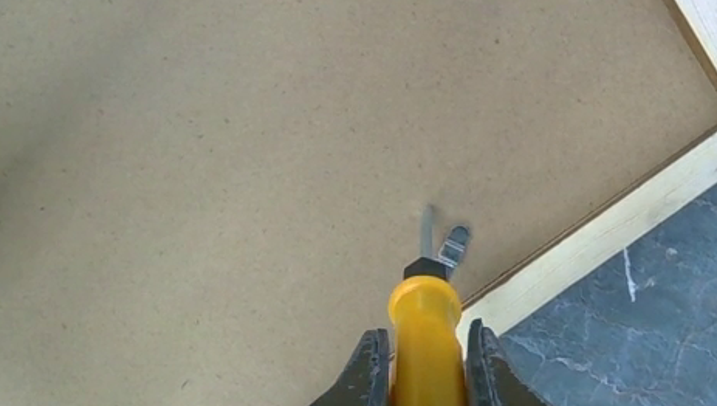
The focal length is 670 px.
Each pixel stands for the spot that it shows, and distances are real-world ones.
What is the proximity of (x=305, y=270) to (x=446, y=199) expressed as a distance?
0.184 feet

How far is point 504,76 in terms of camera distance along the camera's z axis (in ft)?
0.773

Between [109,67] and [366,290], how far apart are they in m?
0.114

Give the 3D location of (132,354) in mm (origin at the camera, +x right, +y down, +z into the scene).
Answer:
(-79, 54, 245)

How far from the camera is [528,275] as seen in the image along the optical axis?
0.235 meters

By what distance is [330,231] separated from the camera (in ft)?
0.788

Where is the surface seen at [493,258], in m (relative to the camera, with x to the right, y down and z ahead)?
(0.049, 0.020, 0.238)

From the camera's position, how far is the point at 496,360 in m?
0.115

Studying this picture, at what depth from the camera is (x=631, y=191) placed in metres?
0.232

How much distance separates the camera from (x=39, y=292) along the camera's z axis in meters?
0.244

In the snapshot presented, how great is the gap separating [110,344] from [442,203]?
0.127 meters

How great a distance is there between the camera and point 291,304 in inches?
9.52

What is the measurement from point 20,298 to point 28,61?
0.263 feet

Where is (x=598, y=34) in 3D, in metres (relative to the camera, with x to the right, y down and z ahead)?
(0.085, -0.059, 0.234)

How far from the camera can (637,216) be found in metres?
0.231

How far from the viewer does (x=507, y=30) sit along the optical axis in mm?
235

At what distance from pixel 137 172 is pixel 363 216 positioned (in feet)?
0.257

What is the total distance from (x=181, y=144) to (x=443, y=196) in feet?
0.301
